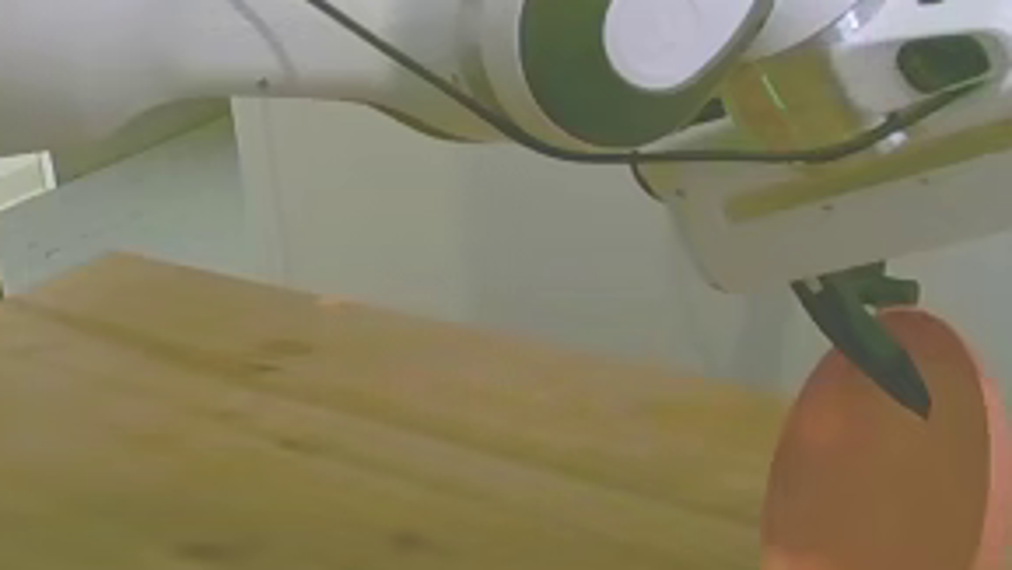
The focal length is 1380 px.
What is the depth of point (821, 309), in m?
0.646
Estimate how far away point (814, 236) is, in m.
0.617
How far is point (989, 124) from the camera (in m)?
0.553
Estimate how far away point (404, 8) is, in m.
0.586
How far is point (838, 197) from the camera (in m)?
0.601
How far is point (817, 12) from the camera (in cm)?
54.0
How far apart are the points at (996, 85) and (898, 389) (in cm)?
18.7
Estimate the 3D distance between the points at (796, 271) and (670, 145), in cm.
8.2
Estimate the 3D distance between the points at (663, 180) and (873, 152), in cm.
9.5
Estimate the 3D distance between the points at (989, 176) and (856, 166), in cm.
5.2
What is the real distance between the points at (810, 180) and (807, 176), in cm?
0.2
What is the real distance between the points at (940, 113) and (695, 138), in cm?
11.6
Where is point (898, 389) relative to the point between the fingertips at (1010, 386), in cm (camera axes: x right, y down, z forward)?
-4.5, 0.5, 1.7
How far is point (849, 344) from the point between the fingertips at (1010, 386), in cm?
7.2
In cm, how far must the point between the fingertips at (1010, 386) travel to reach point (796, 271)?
11.0
